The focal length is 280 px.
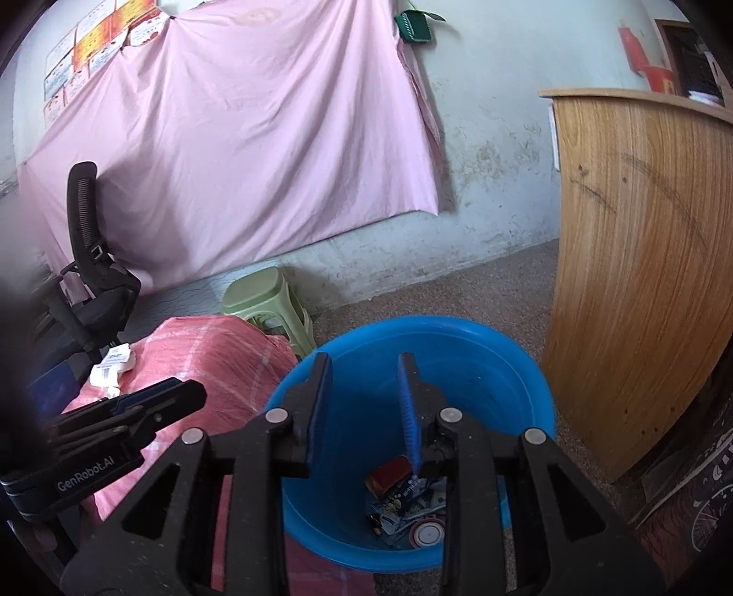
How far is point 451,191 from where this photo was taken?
1026mm

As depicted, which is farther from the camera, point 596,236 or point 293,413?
point 596,236

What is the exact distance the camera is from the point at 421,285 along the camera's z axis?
119.2cm

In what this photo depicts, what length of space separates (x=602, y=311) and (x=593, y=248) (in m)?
0.110

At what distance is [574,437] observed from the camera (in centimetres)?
47.0

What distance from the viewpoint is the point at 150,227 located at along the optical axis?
2.762 feet

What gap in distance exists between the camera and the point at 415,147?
0.854 metres

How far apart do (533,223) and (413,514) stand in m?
1.295

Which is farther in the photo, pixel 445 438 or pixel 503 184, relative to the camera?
pixel 503 184

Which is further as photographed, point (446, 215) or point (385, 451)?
point (446, 215)

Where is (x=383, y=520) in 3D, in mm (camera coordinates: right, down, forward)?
(32, 333, 310)

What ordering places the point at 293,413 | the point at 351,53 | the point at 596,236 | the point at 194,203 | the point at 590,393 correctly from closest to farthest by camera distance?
the point at 293,413
the point at 596,236
the point at 590,393
the point at 351,53
the point at 194,203

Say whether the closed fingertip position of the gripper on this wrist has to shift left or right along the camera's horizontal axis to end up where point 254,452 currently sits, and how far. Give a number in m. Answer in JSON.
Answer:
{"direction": "left", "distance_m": 0.028}

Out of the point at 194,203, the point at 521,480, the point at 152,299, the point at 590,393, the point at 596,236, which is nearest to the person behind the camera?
the point at 521,480

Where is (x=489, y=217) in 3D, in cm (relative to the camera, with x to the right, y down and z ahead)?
(55.0, -32.4, 110.1)

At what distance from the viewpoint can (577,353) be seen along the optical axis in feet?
1.426

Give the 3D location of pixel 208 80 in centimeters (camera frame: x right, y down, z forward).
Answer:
(-53.4, -73.4, 65.6)

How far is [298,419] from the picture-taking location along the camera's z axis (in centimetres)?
7.4

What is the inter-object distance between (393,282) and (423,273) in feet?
0.444

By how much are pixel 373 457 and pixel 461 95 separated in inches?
45.75

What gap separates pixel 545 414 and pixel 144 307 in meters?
1.446

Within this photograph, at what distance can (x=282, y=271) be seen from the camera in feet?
3.536

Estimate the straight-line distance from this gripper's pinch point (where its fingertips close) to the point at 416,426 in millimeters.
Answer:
57

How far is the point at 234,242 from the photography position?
94.2 cm

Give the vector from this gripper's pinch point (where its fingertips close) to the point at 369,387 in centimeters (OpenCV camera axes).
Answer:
(0.8, 7.8, 19.7)

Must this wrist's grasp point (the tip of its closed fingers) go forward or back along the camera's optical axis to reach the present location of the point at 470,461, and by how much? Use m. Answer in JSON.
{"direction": "back", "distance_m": 0.072}

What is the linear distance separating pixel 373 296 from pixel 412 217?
1.213 ft
